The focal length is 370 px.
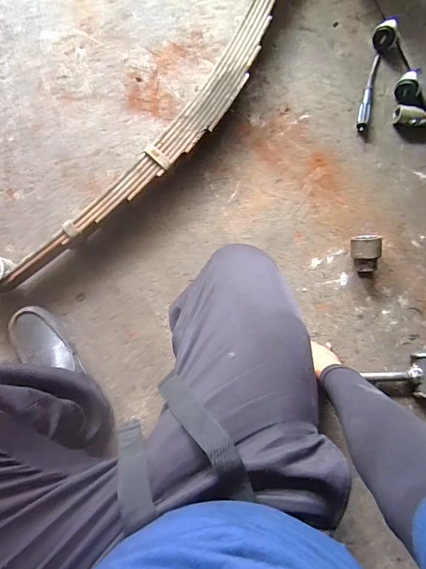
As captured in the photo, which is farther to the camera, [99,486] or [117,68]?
[117,68]

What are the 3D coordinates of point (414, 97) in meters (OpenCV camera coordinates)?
(0.474, -0.440, 0.861)

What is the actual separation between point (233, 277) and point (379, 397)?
253 millimetres

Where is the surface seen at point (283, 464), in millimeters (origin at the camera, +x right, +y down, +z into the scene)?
(84, 213, 435)

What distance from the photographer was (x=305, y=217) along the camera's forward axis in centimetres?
83.7

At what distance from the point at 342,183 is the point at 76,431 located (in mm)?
746

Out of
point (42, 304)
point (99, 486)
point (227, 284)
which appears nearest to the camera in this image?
point (99, 486)

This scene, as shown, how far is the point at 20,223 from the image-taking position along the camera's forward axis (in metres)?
0.786

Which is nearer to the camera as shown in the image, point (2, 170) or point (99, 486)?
point (99, 486)

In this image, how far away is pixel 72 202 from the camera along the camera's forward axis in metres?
0.802

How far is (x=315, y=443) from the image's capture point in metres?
0.465

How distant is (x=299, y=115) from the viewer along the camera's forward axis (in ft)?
2.821

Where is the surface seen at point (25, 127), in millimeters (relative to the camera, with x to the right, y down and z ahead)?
(-411, -343, 802)

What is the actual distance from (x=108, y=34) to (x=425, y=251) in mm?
893

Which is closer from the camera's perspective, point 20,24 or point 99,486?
point 99,486

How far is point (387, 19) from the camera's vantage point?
2.822ft

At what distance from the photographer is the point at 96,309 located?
0.786 m

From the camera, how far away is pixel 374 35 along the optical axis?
874 millimetres

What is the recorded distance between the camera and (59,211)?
79.7 cm

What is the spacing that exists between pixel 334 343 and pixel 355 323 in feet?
0.214

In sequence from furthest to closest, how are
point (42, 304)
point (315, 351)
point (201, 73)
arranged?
point (201, 73)
point (42, 304)
point (315, 351)

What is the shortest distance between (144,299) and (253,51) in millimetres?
583

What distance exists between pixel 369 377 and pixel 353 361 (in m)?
0.048
